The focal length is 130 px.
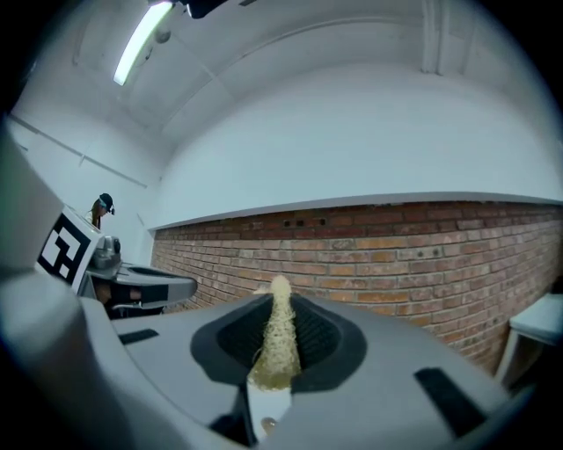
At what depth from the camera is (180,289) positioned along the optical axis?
126 mm

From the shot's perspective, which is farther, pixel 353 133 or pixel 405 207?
pixel 353 133

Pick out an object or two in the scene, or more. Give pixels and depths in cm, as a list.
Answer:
- sponge (280, 338): 8.3 cm

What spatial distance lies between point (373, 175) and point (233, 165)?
0.846 meters

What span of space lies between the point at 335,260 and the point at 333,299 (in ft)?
0.570

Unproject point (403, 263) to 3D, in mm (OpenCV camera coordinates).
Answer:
(513, 153, 444)

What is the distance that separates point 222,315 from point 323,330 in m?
0.059

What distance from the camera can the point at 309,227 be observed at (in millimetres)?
666

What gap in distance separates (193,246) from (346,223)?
1.197 meters

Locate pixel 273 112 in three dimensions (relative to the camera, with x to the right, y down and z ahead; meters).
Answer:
(-0.079, -0.908, 0.860)

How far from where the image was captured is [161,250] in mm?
1365

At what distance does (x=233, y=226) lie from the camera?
88.4 cm

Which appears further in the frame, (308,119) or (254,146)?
(254,146)

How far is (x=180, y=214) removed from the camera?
1032 mm

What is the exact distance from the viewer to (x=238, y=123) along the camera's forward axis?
40.86 inches

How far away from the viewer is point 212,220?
0.913 m

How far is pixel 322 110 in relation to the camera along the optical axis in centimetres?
66.6

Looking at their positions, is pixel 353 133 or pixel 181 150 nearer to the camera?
pixel 353 133
